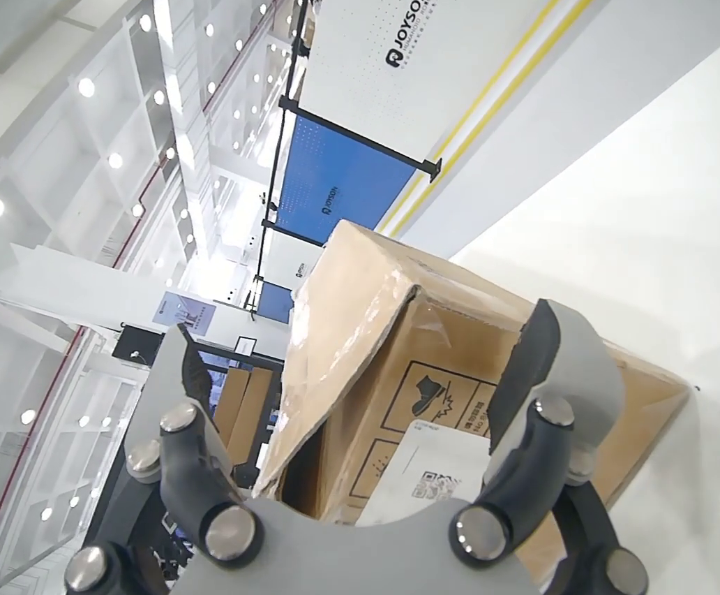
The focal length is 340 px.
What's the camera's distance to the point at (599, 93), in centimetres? Maybe 110.0cm.
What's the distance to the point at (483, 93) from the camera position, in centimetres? Its depth is about 194.6cm.
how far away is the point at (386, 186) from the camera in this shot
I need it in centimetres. I'd estimate 265.1cm.
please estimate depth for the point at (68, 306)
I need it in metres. Roughly 3.201m.
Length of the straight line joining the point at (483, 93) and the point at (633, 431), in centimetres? It's about 226.5cm.
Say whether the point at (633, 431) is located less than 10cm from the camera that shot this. Nope
